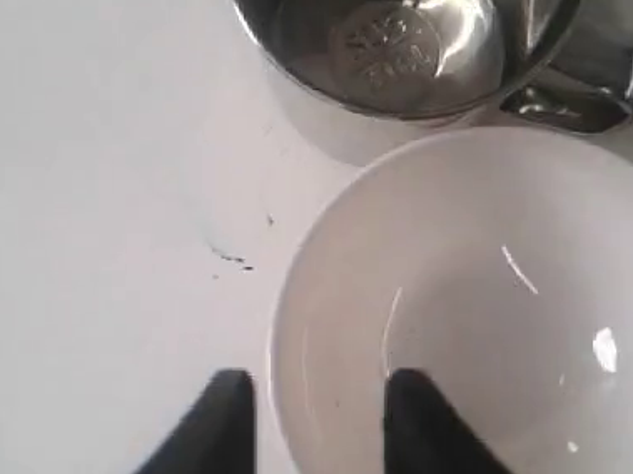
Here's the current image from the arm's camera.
What's the z-distance of the spot at (425, 297) from the camera? -> approximately 0.253 meters
distance from camera to the spot at (443, 342)? -> approximately 0.253 meters
If I'm looking through this camera, how far away is the spot at (166, 327)? -> approximately 0.261 meters
Is the spot at (166, 164) less than 0.6 meters away from where the picture was taken? Return a boolean. -> true
How far into the scene is the spot at (22, 324), counting from the camera? -> approximately 0.261 meters
